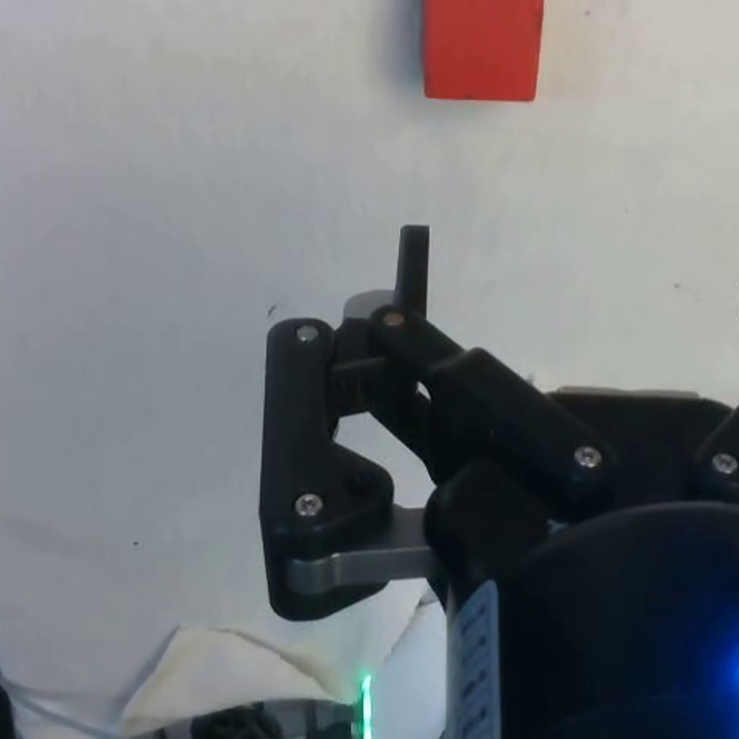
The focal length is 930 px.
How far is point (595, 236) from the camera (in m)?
0.509
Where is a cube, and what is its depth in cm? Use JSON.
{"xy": [482, 46], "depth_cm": 39.2}
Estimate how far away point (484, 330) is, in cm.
54.1
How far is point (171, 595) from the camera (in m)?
0.656
